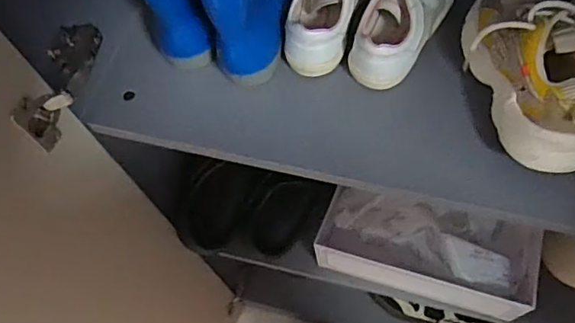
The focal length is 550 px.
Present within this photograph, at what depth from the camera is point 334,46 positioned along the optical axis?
0.490 m

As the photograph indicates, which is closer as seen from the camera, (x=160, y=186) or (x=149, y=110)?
(x=149, y=110)

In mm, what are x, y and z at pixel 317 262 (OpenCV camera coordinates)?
(46, 152, 842)

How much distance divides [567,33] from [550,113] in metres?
0.062

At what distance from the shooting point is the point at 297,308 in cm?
126.1

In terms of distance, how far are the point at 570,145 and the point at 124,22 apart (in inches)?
15.79

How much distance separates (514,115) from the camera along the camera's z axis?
0.433m

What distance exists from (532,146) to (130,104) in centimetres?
36.1

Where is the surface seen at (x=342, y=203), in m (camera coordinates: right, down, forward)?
(0.077, 0.059, 0.779)

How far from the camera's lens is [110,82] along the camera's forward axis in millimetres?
523

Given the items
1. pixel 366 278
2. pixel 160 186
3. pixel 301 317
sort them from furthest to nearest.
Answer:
pixel 301 317 → pixel 366 278 → pixel 160 186

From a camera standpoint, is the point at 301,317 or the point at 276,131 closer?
the point at 276,131

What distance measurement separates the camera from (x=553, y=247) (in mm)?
818

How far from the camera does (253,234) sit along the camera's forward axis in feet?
2.731

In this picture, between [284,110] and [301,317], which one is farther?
[301,317]

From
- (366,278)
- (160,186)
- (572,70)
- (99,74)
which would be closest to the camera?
(572,70)

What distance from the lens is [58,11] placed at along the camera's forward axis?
0.458m

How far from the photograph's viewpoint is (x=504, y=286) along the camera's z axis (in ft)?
2.445

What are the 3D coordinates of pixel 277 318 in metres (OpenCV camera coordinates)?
(-0.022, 0.350, 1.258)

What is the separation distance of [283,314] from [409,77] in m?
0.872

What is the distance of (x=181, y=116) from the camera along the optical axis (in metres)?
0.544

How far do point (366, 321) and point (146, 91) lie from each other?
2.928ft

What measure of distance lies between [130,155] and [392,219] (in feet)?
1.194
